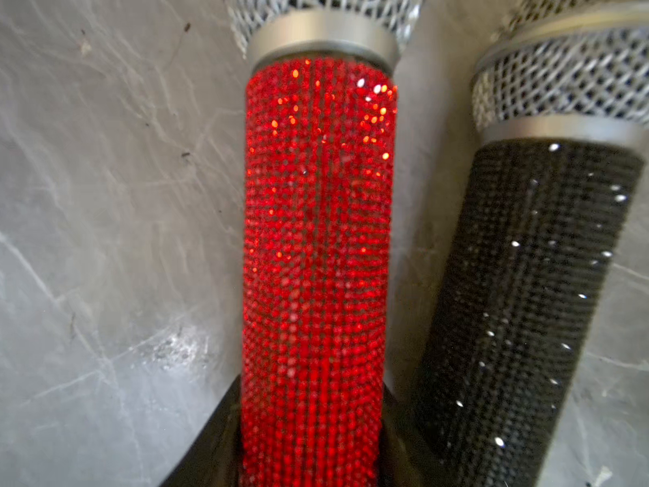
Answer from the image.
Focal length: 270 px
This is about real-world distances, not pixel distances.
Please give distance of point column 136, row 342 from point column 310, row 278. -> My estimate is 0.081 metres.
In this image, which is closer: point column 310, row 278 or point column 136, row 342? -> Point column 310, row 278, by the look of it.
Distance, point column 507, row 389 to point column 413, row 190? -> They're about 0.066 metres apart.
